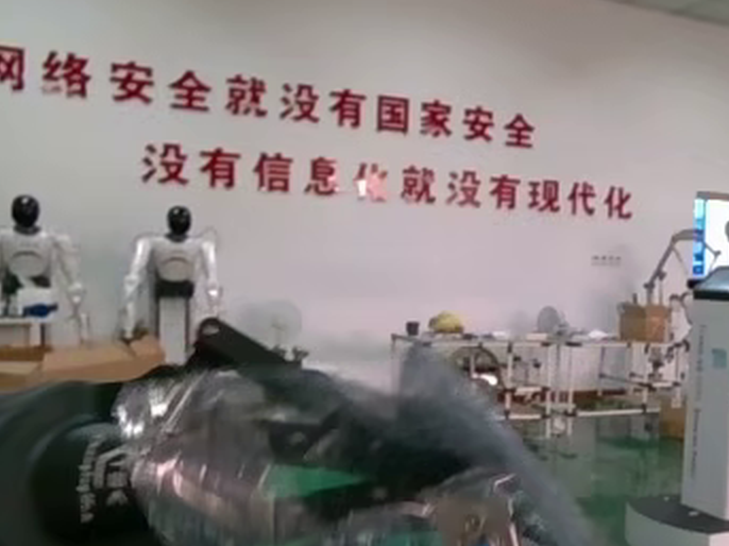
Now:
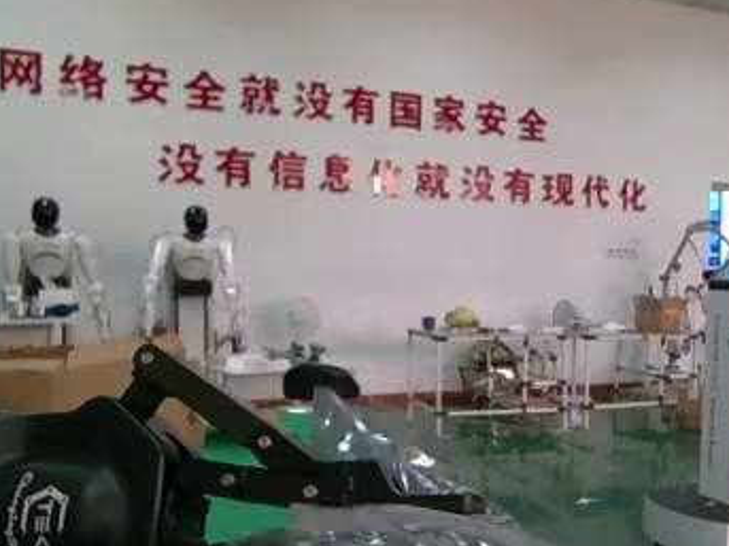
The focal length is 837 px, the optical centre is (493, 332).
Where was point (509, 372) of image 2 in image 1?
[492, 378]
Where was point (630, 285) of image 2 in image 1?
[614, 293]
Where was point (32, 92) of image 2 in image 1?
[14, 88]
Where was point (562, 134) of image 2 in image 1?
[548, 141]
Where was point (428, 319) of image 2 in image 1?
[412, 324]
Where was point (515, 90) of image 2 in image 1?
[502, 95]
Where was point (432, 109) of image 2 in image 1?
[419, 113]
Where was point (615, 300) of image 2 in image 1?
[599, 307]
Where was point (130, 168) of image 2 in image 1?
[113, 168]
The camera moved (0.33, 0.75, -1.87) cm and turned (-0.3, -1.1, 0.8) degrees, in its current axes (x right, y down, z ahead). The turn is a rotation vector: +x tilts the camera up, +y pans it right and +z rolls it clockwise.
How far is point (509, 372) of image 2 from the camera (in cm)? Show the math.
Same point in image 1: (492, 378)
Lens distortion: small
With the camera's turn undone = (492, 378) rotated by (0.3, 1.1, -0.8) degrees = (509, 374)
Parallax in y = 374 - 372 = 2 px, too small to triangulate
Depth by eye ≈ 674.2 cm
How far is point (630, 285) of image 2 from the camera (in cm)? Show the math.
Same point in image 1: (614, 293)
Lens distortion: small
With the camera's turn undone = (614, 293) rotated by (0.3, 1.1, -0.8) degrees = (630, 287)
Parallax in y = 287 - 285 = 2 px, too small to triangulate
Depth by eye ≈ 809.7 cm
